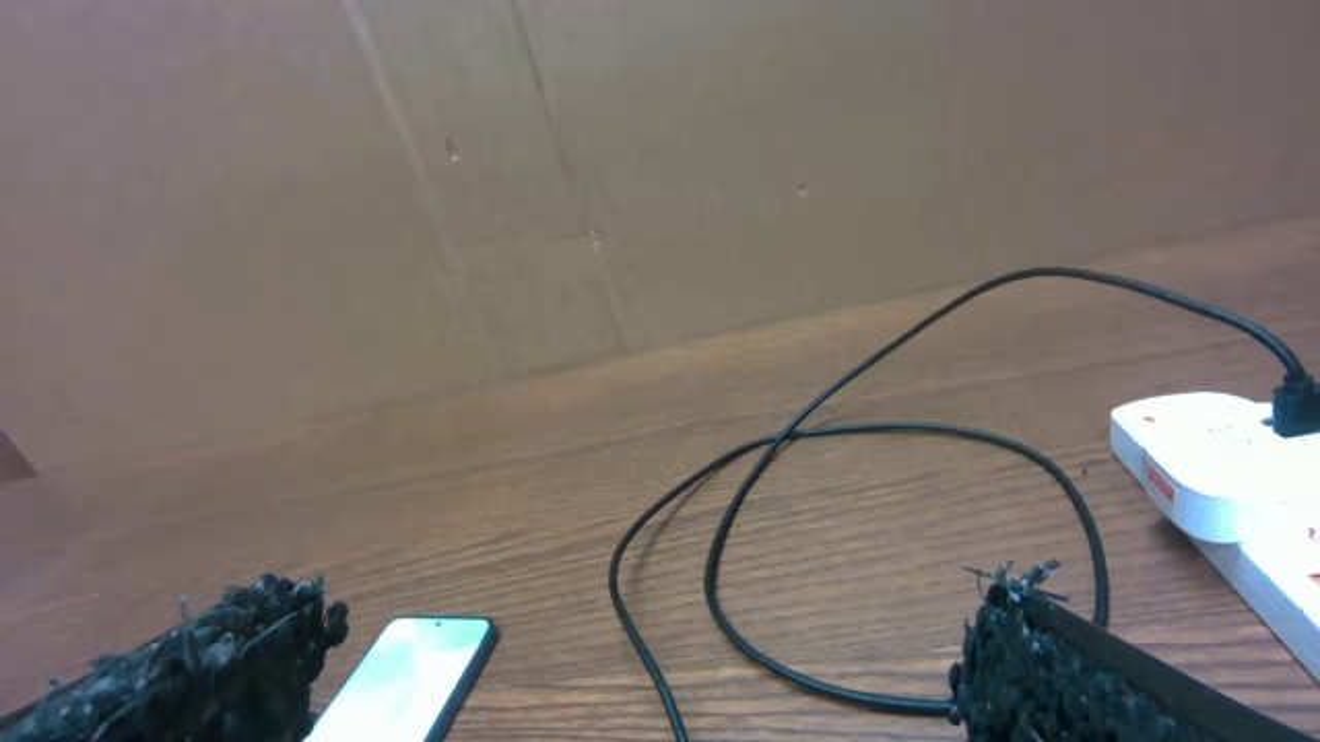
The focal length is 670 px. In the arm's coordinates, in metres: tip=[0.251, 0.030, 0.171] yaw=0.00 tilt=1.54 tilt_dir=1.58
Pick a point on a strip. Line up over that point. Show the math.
Strip: at (1217, 464)
Where the gripper would land: below the image
Offset right in the image ≈ 0.189 m
Offset up in the image ≈ 0.146 m
Image right, in the arm's axes = (cos(yaw), sin(yaw)) = (cos(0.00), sin(0.00)) = (1.000, 0.000)
Image up, in the arm's axes = (-sin(yaw), cos(yaw)) = (0.000, 1.000)
Move = offset right × image right + offset up × image up = 0.189 × (1.000, 0.000) + 0.146 × (0.000, 1.000) = (0.189, 0.146) m
Target = tip + move = (0.251, 0.030) + (0.189, 0.146) = (0.440, 0.176) m
Length of the move = √(0.189² + 0.146²) = 0.239 m
Already lined up (within 0.02 m)? 0.239 ≥ 0.02, so no
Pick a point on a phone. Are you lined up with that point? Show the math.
Phone: at (413, 670)
Where the gripper would land: below the image
Offset right in the image ≈ -0.184 m
Offset up in the image ≈ 0.171 m
Image right, in the arm's axes = (cos(yaw), sin(yaw)) = (cos(0.00), sin(0.00)) = (1.000, 0.000)
Image up, in the arm's axes = (-sin(yaw), cos(yaw)) = (0.000, 1.000)
Move = offset right × image right + offset up × image up = -0.184 × (1.000, 0.000) + 0.171 × (0.000, 1.000) = (-0.184, 0.171) m
Target = tip + move = (0.251, 0.030) + (-0.184, 0.171) = (0.067, 0.201) m
Length of the move = √((-0.184)² + 0.171²) = 0.251 m
Lined up (within 0.02 m)? 0.251 ≥ 0.02, so no
